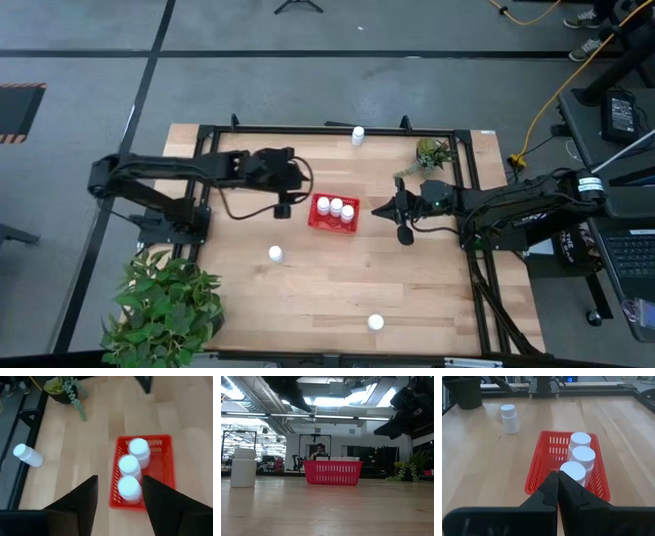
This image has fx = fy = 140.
**Question:** Estimate the distance from the camera to the basket at 553,460. Report lengths in cm.
**Answer:** 31.1cm

**Question:** How far apart are pixel 567,416 and the basket at 553,460 in real space, point to point? Report lengths in cm.
**Answer:** 21.2cm

**Question:** Estimate depth: pixel 467,461. Report lengths in cm.
**Answer:** 30.7cm

**Question:** Taking pixel 613,495 as the closer one, how much farther is pixel 567,416? Report lengths in cm.
**Answer:** 22.1cm

**Question:** In this picture, how far from the camera is pixel 627,448? Report lengths in cm.
**Answer:** 34.3cm

**Question:** Pick the farther one: pixel 567,387 or pixel 548,413.
**Answer:** pixel 567,387

**Question:** How far away from the viewer does pixel 462,428 sit? Report lengths in cm.
**Answer:** 40.9cm

